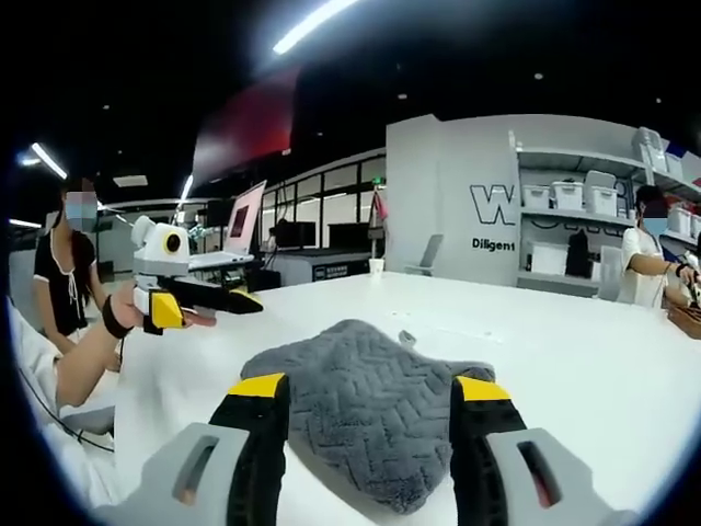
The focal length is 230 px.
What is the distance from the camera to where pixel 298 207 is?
513.5 centimetres

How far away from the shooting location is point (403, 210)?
2.772m

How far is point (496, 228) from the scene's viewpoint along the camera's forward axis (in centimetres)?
227.0

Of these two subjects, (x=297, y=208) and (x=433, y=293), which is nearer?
(x=433, y=293)

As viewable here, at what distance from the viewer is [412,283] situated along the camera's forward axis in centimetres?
97.2

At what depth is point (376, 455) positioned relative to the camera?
0.116 metres

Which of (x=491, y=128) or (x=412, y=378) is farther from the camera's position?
(x=491, y=128)

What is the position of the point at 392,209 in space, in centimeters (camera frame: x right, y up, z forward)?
(37.1, 81.3, 286.3)

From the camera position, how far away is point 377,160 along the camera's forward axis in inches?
146.22

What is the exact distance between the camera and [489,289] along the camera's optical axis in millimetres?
830

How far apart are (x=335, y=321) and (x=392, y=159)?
9.186 feet

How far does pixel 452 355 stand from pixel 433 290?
50.4 centimetres

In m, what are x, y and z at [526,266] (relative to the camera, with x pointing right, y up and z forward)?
(1.672, 0.071, 1.961)

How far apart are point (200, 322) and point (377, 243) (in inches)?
112.73

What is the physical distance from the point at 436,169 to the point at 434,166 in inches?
1.98

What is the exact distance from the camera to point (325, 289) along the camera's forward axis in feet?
2.678
